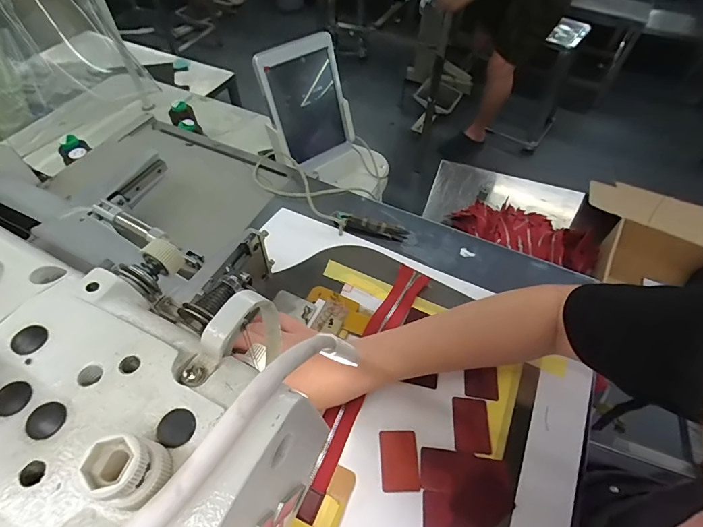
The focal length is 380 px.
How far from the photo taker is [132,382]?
14.2 centimetres

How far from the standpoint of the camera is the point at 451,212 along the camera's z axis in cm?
94.2

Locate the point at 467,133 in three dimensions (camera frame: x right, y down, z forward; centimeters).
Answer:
(62.6, -70.3, 208.2)

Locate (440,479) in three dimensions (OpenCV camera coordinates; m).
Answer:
(0.082, 0.199, 0.355)

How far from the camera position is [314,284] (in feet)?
1.576

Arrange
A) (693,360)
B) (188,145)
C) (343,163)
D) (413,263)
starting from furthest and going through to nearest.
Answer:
(343,163) > (188,145) > (413,263) > (693,360)

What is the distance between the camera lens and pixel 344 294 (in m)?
0.467

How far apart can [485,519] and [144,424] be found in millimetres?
326

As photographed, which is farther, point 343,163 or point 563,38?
point 563,38

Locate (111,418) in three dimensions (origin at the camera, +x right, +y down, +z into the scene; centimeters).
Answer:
(-8.4, 5.4, 13.4)

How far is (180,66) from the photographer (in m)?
1.613

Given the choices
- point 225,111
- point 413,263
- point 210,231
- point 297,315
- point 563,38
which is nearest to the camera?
point 297,315

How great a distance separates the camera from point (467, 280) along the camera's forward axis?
1.607ft

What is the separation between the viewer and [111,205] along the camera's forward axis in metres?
0.405

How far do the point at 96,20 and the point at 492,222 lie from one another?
89.3cm

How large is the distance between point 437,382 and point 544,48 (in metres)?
1.826

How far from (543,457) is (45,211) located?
623mm

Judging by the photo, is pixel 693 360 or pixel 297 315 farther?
pixel 297 315

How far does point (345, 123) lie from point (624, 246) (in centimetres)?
64.2

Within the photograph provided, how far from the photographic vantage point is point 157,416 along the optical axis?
0.135 meters

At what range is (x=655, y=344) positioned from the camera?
12.74 inches

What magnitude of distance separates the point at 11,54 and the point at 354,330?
0.775m

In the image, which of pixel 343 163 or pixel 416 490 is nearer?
pixel 416 490
